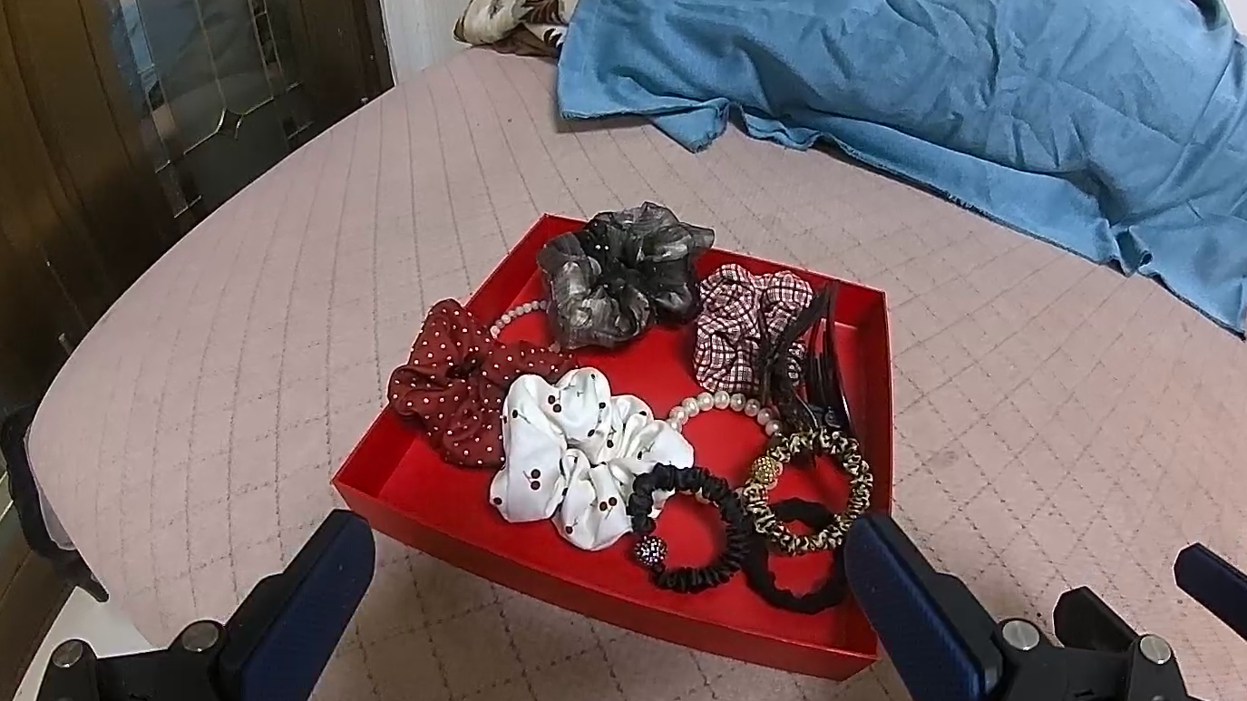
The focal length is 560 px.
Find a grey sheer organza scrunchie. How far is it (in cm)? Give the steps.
Position in the image: (618, 275)
Edge pixels: (548, 293), (697, 259)
Apparent span = sqrt((697 - 548)^2 + (293 - 259)^2) = 153 px
Physical span ≈ 8.7 cm
Depth = focal length * physical span / apparent span = 560 * 8.7 / 153 = 31.8 cm
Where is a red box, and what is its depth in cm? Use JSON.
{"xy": [433, 504], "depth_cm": 24.9}
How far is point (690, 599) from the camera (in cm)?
22.0
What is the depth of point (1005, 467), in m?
0.27
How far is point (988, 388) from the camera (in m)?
0.31
